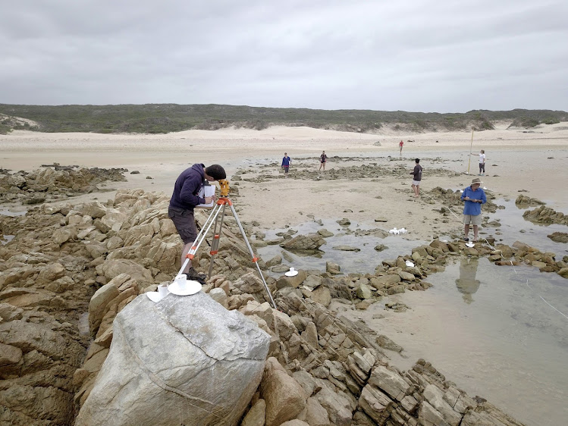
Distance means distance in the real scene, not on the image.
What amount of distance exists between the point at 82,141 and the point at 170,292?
45757 millimetres

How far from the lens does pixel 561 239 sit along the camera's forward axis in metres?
10.7

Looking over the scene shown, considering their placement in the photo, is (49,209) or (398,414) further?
(49,209)

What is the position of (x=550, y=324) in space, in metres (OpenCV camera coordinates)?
(4.59, 1.92, 6.39)

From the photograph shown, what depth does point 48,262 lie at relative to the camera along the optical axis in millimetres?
6309

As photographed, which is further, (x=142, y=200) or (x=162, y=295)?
(x=142, y=200)

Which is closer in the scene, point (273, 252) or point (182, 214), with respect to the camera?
point (182, 214)

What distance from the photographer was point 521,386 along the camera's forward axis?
483 centimetres

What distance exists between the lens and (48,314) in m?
4.65

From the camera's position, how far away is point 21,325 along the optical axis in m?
3.90

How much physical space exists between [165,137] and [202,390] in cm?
5082

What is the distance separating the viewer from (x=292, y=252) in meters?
10.1

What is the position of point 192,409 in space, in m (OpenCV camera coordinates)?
(-0.68, 1.45, 2.74)

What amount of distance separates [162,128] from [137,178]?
4232 centimetres

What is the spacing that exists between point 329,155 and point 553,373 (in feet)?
116

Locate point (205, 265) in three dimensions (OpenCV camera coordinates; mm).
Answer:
(-1459, 975, 6878)

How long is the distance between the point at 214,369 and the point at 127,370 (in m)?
0.65

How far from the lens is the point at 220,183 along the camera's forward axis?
5433mm

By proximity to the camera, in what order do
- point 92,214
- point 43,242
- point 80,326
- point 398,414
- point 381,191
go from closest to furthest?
point 398,414, point 80,326, point 43,242, point 92,214, point 381,191

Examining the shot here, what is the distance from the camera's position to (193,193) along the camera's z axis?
557cm

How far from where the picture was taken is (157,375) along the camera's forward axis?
8.70ft

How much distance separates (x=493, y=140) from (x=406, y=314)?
53.5 m

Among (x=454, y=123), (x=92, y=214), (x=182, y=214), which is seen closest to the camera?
(x=182, y=214)
